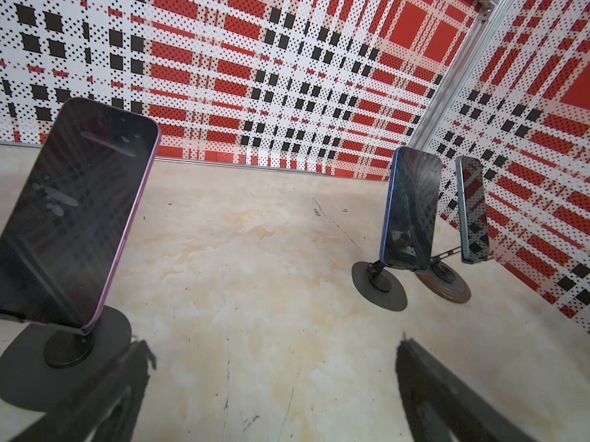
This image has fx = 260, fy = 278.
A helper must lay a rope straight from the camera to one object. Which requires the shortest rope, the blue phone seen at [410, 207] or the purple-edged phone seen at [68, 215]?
The purple-edged phone

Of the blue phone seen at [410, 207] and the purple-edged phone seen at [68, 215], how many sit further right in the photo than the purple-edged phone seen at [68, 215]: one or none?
One

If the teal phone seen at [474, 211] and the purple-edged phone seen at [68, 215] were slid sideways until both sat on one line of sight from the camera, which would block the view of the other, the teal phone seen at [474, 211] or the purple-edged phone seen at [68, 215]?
The purple-edged phone

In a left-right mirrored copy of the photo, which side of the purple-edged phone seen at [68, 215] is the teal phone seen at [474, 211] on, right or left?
Left

